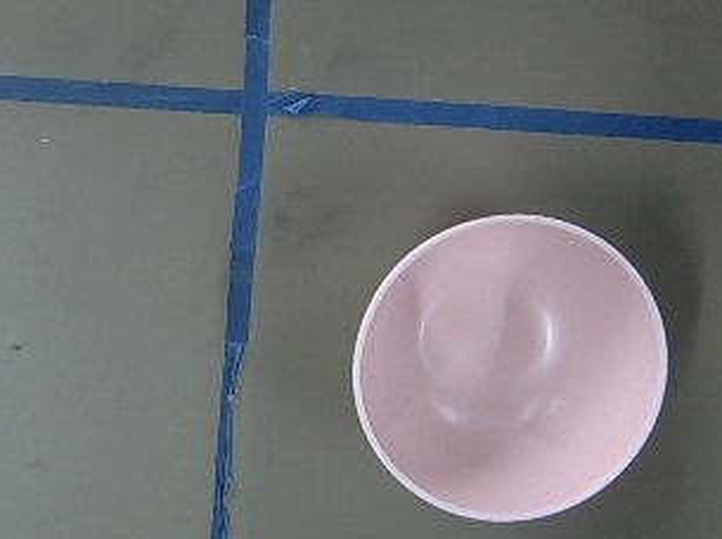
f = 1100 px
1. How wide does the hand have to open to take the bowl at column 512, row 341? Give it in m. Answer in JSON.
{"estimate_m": 0.118}
